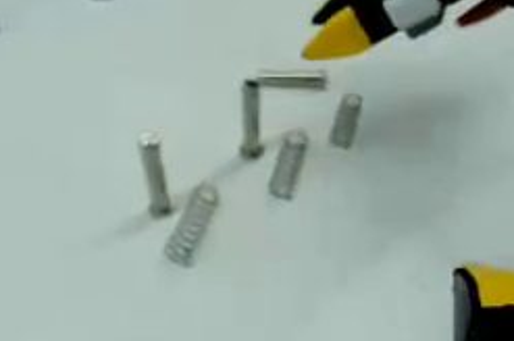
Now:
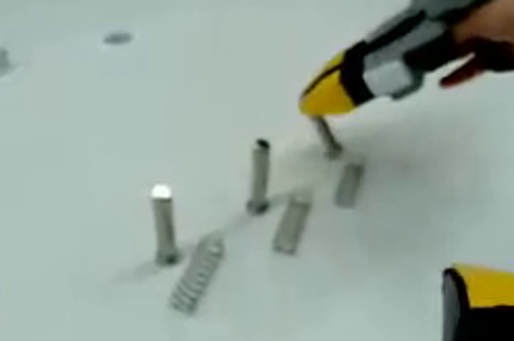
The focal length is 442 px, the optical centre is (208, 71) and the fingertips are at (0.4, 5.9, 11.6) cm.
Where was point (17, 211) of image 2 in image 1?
[8, 176]
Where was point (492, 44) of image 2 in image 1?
out of view
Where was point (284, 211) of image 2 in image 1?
[278, 153]
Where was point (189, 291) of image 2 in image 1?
[184, 242]
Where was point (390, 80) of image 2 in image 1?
[414, 6]
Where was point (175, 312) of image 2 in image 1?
[170, 264]
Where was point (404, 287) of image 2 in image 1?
[406, 237]
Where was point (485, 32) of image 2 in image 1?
out of view
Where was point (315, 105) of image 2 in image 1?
[325, 43]
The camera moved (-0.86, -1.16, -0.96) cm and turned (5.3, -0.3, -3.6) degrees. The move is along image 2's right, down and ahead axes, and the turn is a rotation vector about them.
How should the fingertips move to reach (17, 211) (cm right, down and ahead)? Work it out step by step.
Same point in image 1: (8, 176)
Lens distortion: noticeable, but triangulation still works here
Corrected for the turn = (8, 176) rotated by (-5.3, 0.3, 3.6) degrees = (-2, 207)
Disparity in x = -2 − 17 = -19 px
Pixels from centre = -2 − 208 = -210 px
Depth = (focal length × move right − pixels from centre × move ahead) / disparity = (442 × (-0.86) − (-210) × (-0.96)) / (-19) = (-380.12 − 201.6) / (-19) = -581.72 / (-19) = 30.6 cm
Right of the camera ≈ -14.7 cm
Down from the camera ≈ 10.8 cm
From the fingertips = (right, down, depth) − fingertips = (-14.7, 10.8, 30.6) − (0.4, 5.9, 11.6) = (-15.1, 4.9, 19.0) cm
Between the fingers? no
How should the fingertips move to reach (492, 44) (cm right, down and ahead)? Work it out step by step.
Same point in image 1: out of view, so can't triangulate
Depth by eye ≈ 26.3 cm
Right of the camera ≈ 19.8 cm
Down from the camera ≈ -1.9 cm
From the fingertips = (right, down, depth) − fingertips = (19.8, -1.9, 26.3) − (0.4, 5.9, 11.6) = (19.4, -7.8, 14.7) cm
Between the fingers? no
